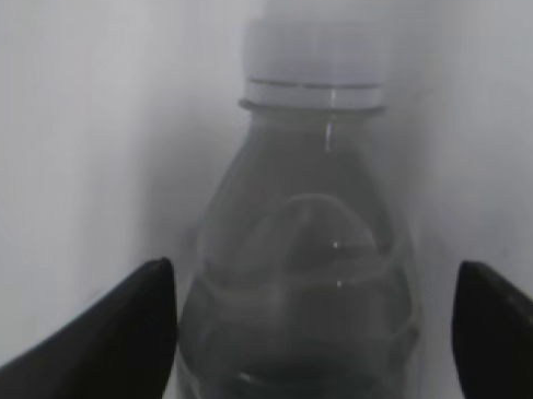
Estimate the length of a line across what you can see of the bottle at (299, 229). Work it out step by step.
Physical size ≈ 6.0 cm
Opposite edges: (201, 229), (405, 229)
Size in the image = 405 - 201 = 204 px
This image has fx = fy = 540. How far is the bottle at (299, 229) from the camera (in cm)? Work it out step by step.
Distance = focal length · physical size / size in the image = 540 · 6.0 / 204 = 15.9 cm
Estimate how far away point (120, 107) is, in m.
0.147
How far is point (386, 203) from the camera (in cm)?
15.7
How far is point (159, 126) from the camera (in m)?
0.149
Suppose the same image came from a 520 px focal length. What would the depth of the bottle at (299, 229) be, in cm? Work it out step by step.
Distance = focal length · physical size / size in the image = 520 · 6.0 / 204 = 15.3 cm
